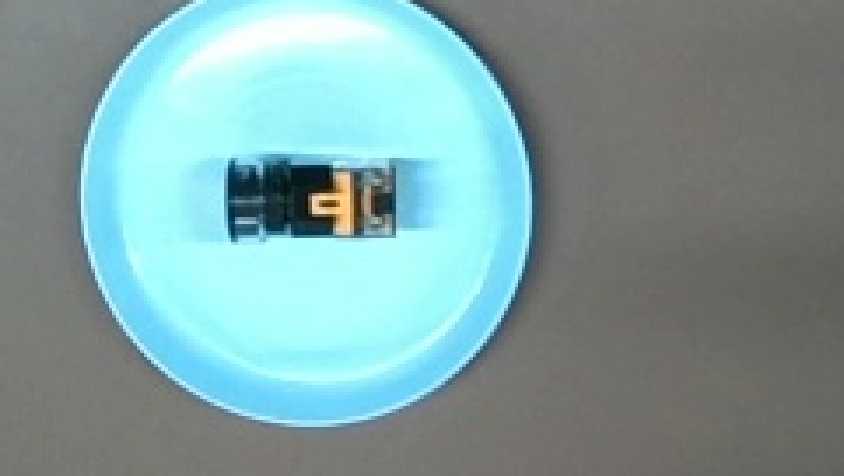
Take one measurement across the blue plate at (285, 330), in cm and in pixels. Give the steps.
Physical size ~ 18.4 cm
Opposite edges: (82, 201), (530, 201)
Size in the image = 530 - 82 = 448 px
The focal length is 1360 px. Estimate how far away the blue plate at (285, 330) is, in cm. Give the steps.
Depth = focal length * physical size / size in the image = 1360 * 18.4 / 448 = 55.9 cm
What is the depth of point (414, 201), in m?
0.556
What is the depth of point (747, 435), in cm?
56.5
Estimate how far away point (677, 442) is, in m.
0.568
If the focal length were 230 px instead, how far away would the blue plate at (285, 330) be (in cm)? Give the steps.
Depth = focal length * physical size / size in the image = 230 * 18.4 / 448 = 9.4 cm
